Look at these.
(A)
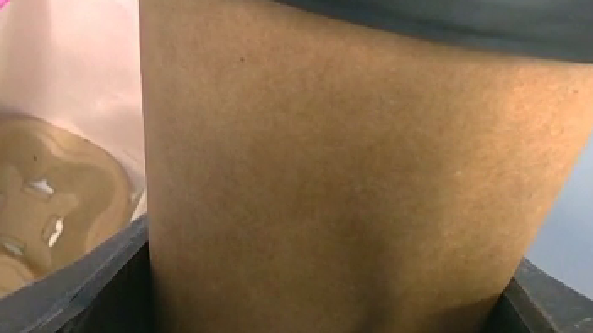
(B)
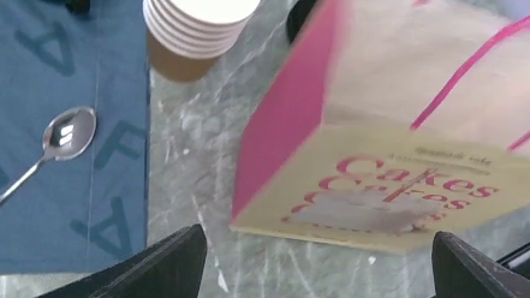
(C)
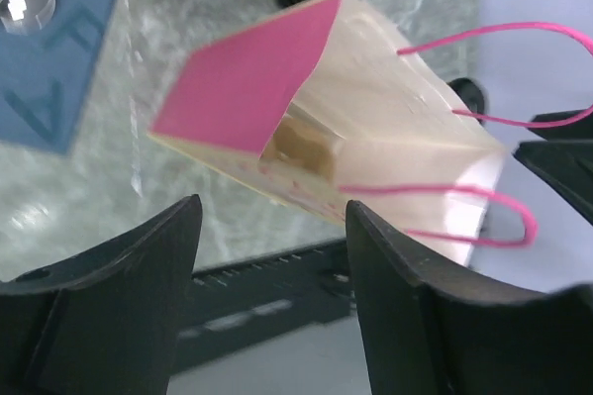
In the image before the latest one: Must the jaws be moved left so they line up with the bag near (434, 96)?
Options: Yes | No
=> No
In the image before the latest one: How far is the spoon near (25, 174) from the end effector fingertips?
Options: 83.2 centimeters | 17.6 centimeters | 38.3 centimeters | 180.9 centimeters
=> 38.3 centimeters
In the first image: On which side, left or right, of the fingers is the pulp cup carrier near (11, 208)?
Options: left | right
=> left
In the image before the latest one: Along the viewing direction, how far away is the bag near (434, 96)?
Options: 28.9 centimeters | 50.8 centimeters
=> 28.9 centimeters
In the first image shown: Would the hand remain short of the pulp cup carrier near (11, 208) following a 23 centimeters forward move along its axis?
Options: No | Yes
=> No
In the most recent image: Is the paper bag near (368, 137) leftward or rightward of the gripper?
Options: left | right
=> right
